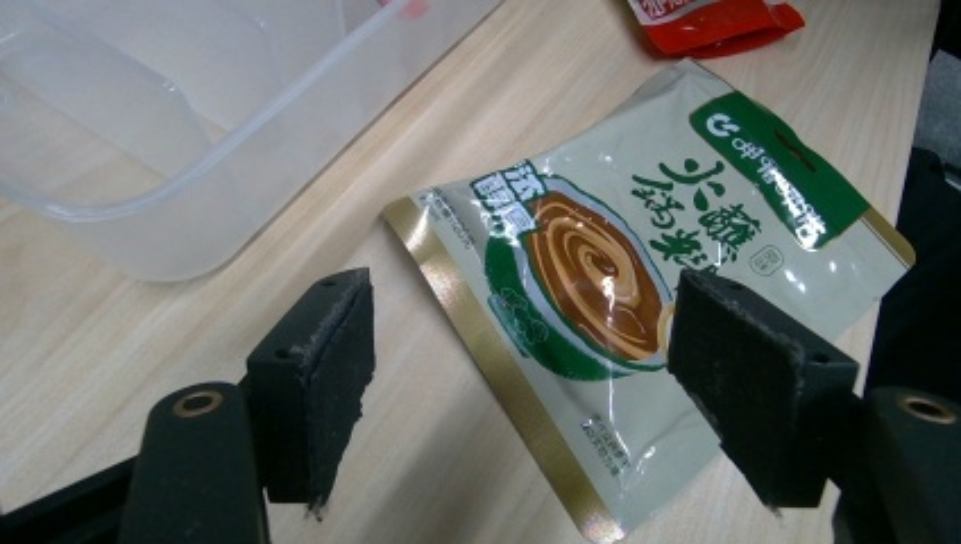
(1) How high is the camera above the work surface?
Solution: about 149 mm
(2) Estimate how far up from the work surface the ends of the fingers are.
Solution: about 47 mm
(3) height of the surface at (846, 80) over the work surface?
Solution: about 0 mm
